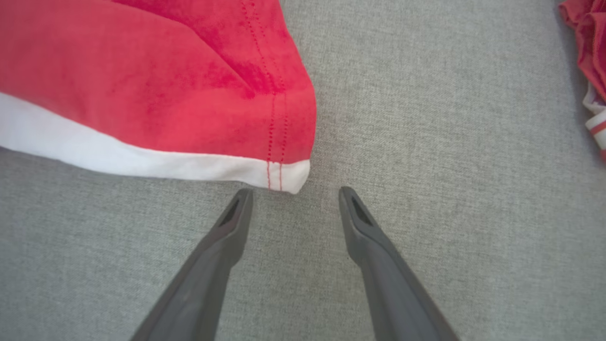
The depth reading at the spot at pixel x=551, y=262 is 4.6 inches.
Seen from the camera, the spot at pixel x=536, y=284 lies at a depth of 4.5 inches.
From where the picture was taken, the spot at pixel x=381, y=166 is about 4.7 inches away.
